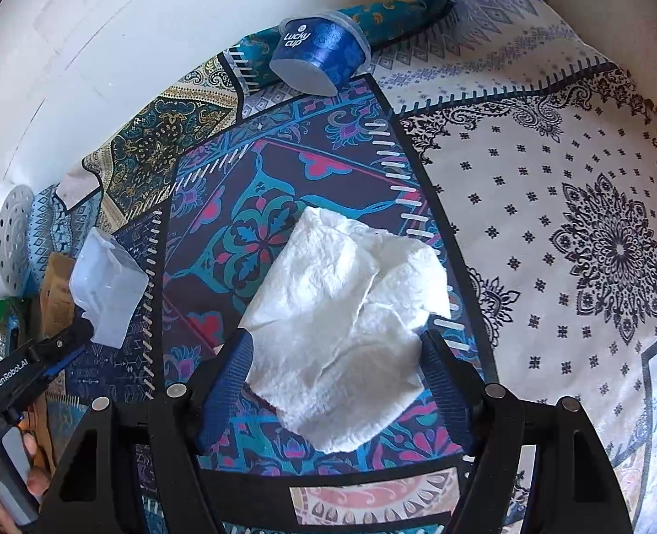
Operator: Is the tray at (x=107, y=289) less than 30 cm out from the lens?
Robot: yes
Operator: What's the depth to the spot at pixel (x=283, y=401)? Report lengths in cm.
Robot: 11.1 cm
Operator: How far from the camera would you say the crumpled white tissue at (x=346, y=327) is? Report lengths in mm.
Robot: 112 mm
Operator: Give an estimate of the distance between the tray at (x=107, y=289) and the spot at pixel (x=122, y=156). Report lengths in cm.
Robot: 20.2 cm
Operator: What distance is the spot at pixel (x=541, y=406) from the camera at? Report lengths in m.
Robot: 0.061 m
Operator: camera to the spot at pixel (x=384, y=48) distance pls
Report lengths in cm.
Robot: 20.8 cm
